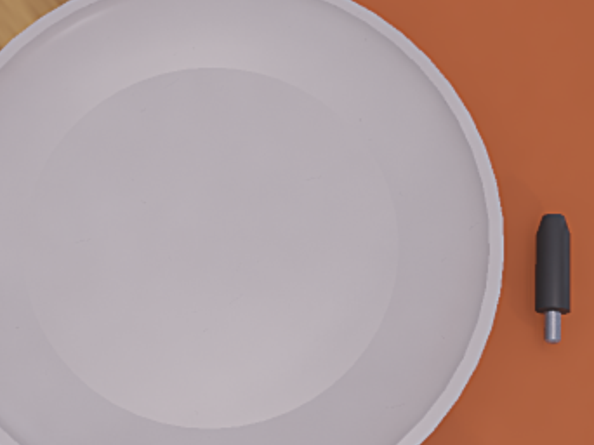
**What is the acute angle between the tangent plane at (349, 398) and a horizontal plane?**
about 20°

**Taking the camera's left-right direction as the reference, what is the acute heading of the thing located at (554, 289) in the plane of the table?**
about 85°

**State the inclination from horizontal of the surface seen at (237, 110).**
about 0°

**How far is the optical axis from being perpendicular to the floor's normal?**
about 72°

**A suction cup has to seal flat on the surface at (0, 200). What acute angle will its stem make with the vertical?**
about 21°

